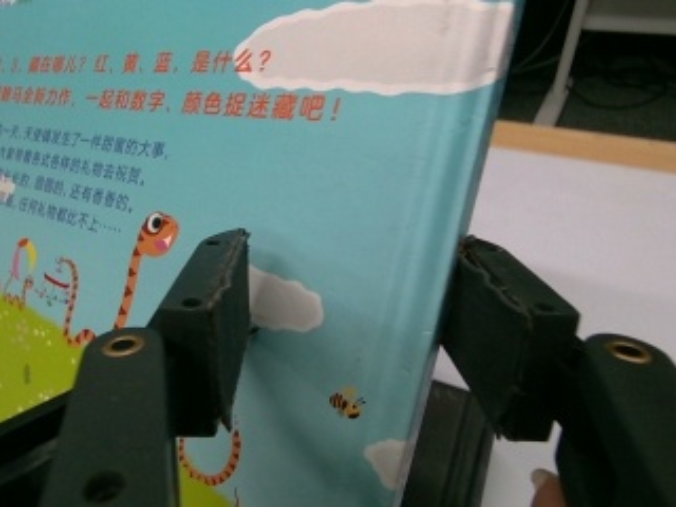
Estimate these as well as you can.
In this photo, of pixel x=142, y=282 and pixel x=440, y=172, the more distant one is pixel x=142, y=282.
Comparing pixel x=429, y=279 with pixel x=658, y=214, the object at greater depth is pixel x=658, y=214.
Out of pixel x=440, y=484 and pixel x=320, y=49, the one further from the camera is pixel x=440, y=484.
